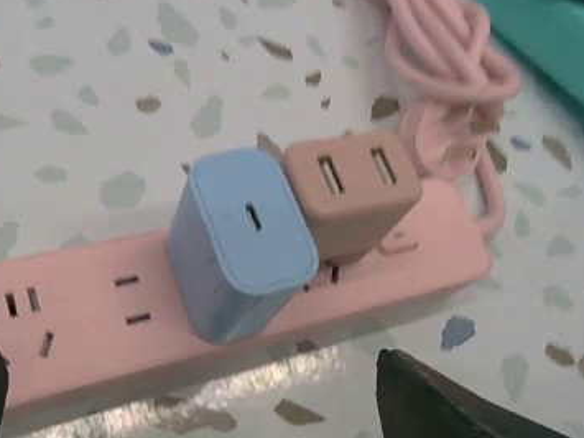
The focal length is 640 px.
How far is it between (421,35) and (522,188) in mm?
87

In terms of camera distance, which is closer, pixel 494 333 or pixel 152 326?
pixel 152 326

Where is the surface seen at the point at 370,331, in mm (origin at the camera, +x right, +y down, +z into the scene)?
(30, 43, 248)

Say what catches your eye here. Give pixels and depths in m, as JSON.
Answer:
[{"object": "pink power strip", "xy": [83, 312], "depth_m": 0.184}, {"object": "tan adapter", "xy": [351, 193], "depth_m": 0.182}, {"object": "blue adapter", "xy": [239, 241], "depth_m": 0.165}]

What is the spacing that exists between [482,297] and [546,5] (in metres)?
0.151

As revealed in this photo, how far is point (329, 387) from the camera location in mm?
231

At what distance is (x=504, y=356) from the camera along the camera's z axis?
26.4 cm

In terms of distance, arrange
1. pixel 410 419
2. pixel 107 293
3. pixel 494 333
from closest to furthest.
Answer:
pixel 410 419
pixel 107 293
pixel 494 333

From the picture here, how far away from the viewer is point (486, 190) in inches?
11.79

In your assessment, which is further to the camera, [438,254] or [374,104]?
[374,104]

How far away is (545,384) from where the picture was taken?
0.264 metres

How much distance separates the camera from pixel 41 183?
22.9cm

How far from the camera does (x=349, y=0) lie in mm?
333

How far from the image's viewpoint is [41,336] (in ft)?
0.580

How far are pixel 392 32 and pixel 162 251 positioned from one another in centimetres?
17.1

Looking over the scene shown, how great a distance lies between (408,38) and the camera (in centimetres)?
29.1

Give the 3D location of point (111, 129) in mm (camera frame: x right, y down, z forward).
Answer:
(-72, -35, 250)

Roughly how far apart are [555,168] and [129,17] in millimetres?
213
